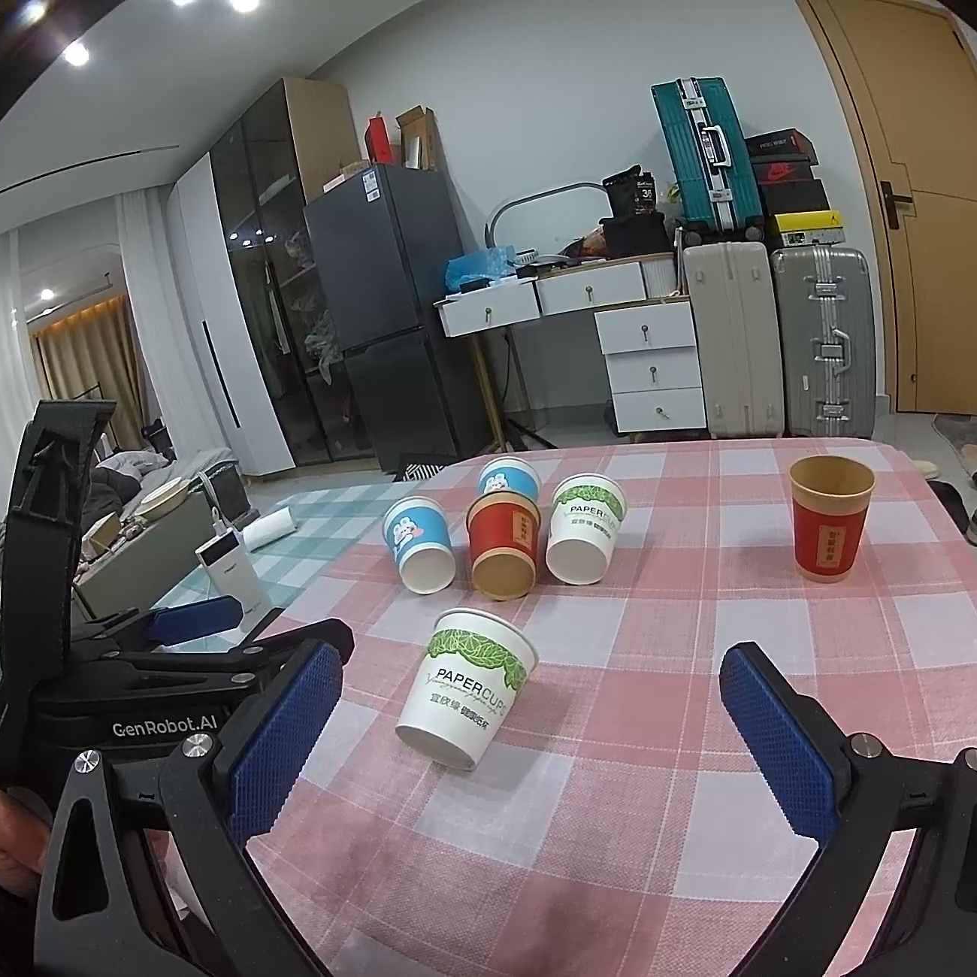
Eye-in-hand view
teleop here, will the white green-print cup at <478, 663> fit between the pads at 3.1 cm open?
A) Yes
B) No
B) No
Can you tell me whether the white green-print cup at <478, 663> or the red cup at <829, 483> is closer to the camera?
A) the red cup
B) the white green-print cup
B) the white green-print cup
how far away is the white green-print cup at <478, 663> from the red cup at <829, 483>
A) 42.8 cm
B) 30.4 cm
B) 30.4 cm
